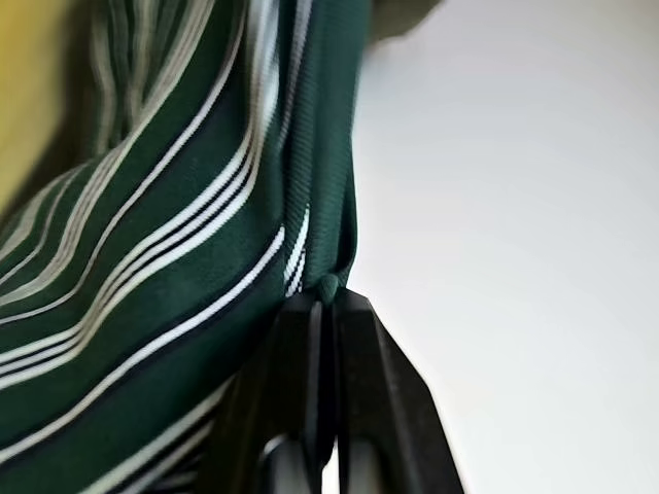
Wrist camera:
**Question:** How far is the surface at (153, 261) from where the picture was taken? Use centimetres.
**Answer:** It's roughly 9.1 centimetres from the lens.

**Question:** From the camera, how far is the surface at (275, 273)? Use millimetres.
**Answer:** Estimated at 93 millimetres.

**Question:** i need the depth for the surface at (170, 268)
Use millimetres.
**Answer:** The depth is 89 millimetres.

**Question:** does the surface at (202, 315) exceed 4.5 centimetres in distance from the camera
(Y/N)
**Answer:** Y

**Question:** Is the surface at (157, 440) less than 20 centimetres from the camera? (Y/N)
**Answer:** Y

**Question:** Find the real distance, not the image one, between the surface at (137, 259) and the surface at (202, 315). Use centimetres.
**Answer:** Just about 2.8 centimetres.

